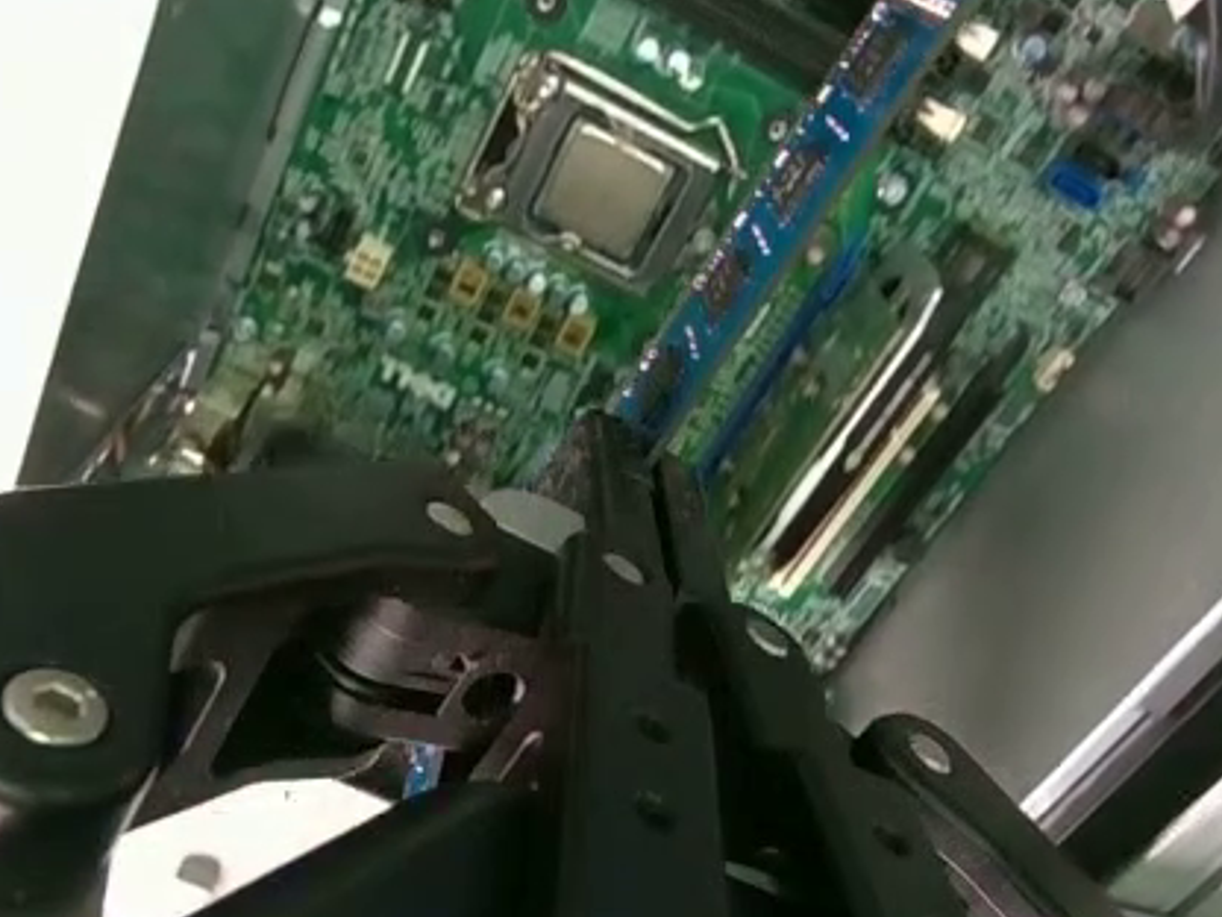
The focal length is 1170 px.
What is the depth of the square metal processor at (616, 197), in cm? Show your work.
True size ≈ 3.5 cm
Edges: (551, 168), (658, 216)
Size in pixels = √((658 - 551)² + (216 - 168)²) = 117 px
Distance from the camera = focal length · true size / size in pixels = 1170 · 3.5 / 117 = 35.0 cm
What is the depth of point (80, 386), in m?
0.265
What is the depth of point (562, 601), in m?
0.117
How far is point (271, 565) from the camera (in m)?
0.095
